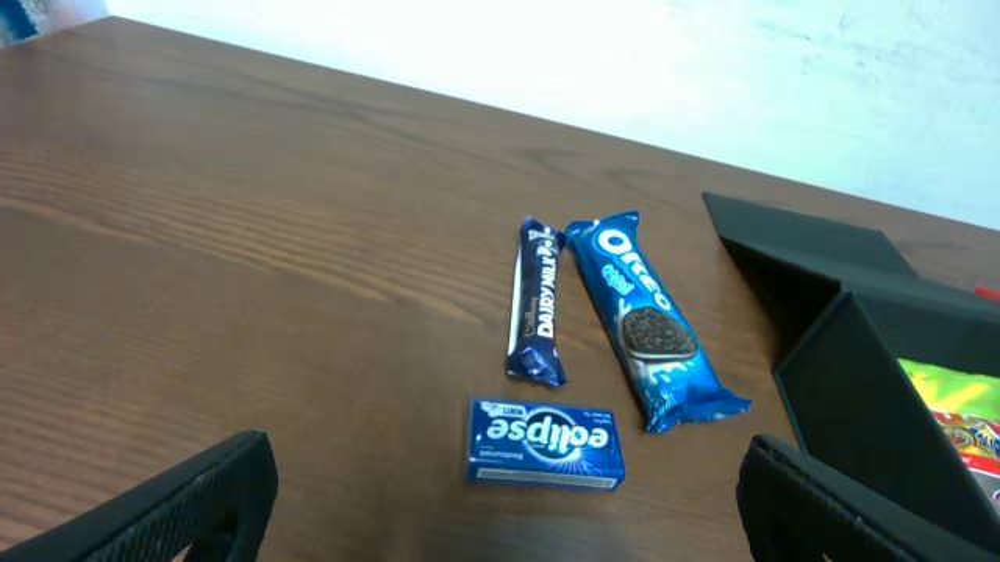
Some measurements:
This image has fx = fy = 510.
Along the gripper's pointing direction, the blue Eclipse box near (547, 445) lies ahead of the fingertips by 11.5cm.
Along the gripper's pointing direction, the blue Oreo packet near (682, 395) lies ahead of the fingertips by 14.5cm.
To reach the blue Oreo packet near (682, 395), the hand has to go right.
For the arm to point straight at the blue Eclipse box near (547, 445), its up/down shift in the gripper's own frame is 10.8cm down.
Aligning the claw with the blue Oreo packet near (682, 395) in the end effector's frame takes 9.6cm to the right and 10.1cm down.
